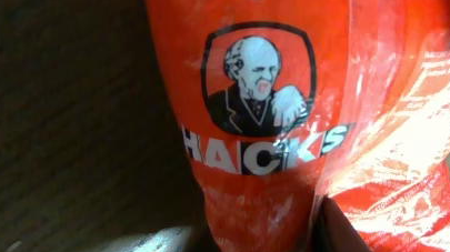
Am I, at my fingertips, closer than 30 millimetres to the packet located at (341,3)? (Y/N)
N.
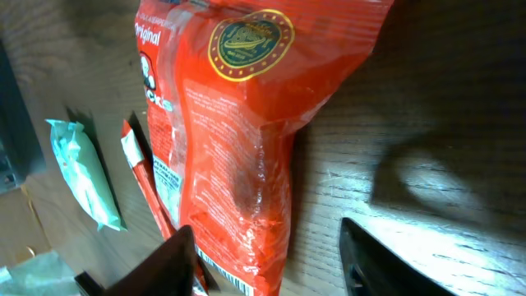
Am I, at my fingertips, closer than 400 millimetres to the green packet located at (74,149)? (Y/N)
Y.
